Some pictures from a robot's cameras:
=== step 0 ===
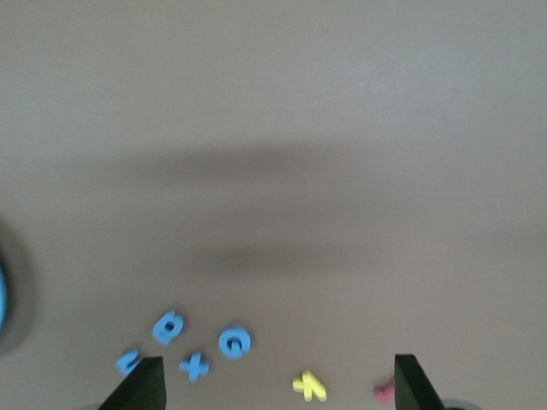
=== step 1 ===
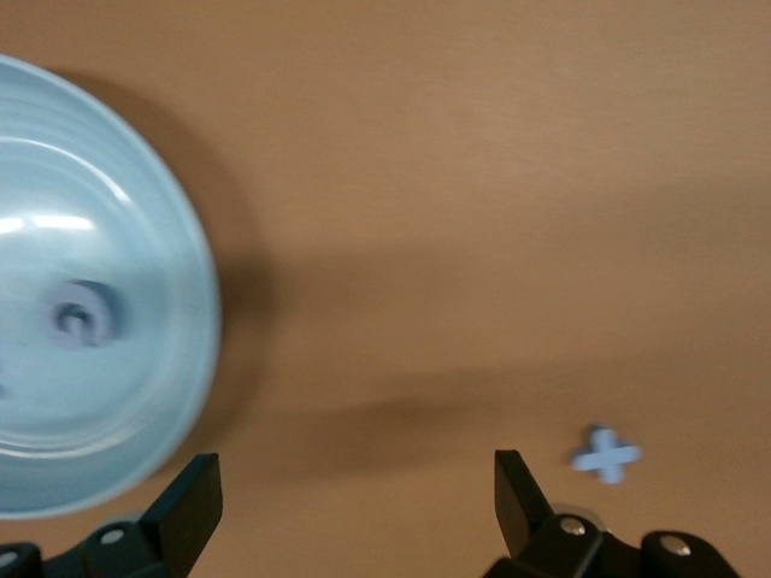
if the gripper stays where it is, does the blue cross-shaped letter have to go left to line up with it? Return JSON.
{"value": true}
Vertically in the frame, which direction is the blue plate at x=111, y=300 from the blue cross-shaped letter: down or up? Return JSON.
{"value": "up"}
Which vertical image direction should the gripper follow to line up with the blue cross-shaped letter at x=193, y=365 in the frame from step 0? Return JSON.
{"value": "down"}
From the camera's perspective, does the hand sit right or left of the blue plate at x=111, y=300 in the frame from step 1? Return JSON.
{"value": "right"}
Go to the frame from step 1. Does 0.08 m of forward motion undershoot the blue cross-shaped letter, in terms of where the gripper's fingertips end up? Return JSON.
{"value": false}
